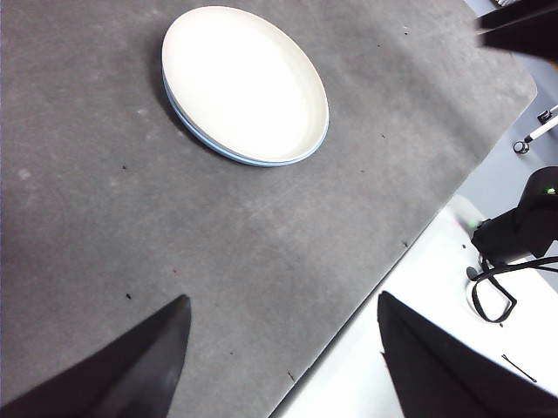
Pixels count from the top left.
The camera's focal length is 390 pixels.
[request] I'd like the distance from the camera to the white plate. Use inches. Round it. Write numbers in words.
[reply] nineteen inches
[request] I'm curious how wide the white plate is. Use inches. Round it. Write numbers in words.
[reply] eight inches
